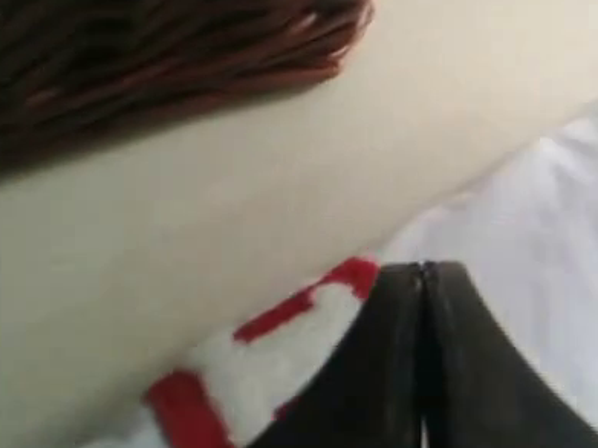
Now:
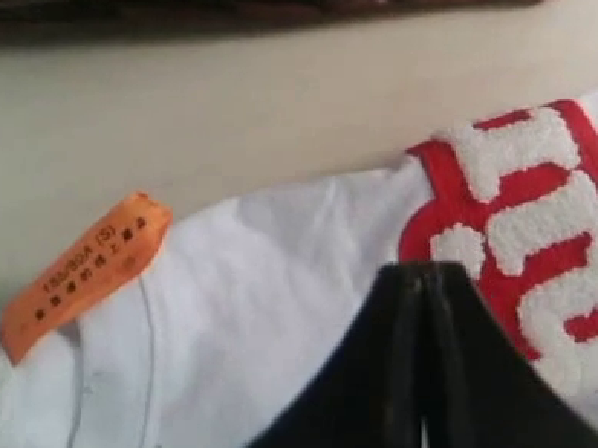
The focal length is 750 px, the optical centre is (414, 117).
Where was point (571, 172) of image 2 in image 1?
hidden
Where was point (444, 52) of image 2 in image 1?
[188, 183]
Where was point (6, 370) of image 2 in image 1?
out of view
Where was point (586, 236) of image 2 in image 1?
out of view
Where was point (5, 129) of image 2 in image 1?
out of view
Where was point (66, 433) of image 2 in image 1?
out of view
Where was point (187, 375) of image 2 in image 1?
out of view
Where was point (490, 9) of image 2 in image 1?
[251, 106]
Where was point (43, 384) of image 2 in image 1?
out of view
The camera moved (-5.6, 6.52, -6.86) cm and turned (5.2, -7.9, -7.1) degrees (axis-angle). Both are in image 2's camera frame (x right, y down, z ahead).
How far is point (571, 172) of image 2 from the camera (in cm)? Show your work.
Same point in image 1: hidden, so can't triangulate
Depth by eye ≈ 26.4 cm
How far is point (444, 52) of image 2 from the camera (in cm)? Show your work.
Same point in image 1: (188, 183)
Lens distortion: small
With the camera's turn undone = (188, 183) rotated by (-5.2, 7.9, 7.1) degrees = (285, 227)
Parallax in y = 227 - 52 = 175 px
Pixels from centre = 227 - 117 = 110 px
Depth = (focal length × move down - pixels from centre × move ahead) / parallax = (750 × 6.52 - 110 × (-6.86)) / 175 = (4890 - (-754.6)) / 175 = 5644.6 / 175 = 32.3 cm
